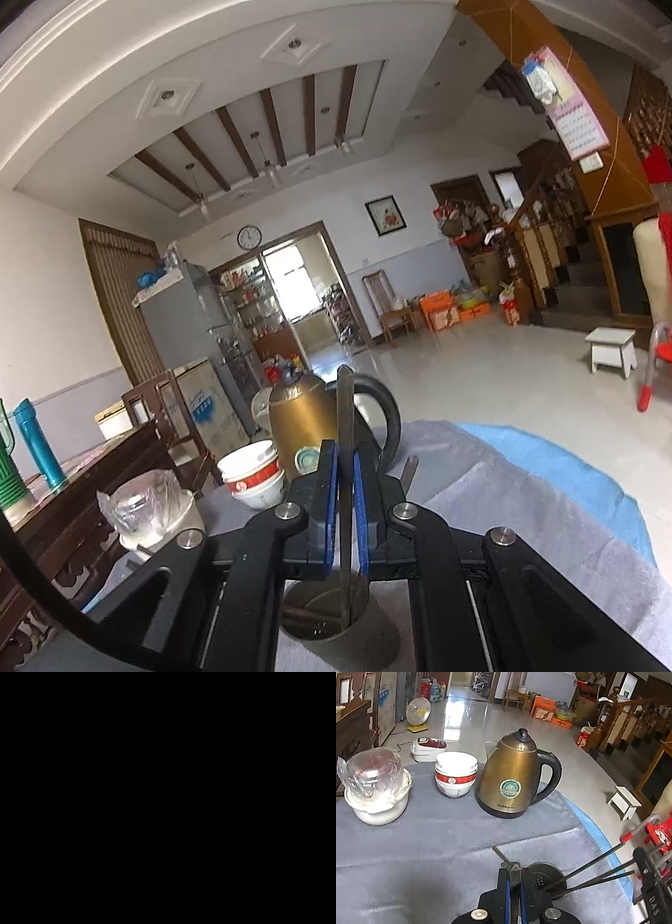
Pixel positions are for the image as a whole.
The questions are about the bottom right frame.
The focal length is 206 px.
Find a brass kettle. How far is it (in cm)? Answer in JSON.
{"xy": [514, 777], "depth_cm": 49.5}
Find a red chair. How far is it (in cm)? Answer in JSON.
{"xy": [668, 825], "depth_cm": 138.4}
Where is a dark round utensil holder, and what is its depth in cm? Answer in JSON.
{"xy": [546, 876], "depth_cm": 37.9}
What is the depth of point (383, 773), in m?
0.365
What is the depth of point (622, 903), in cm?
43.9
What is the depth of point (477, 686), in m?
3.980
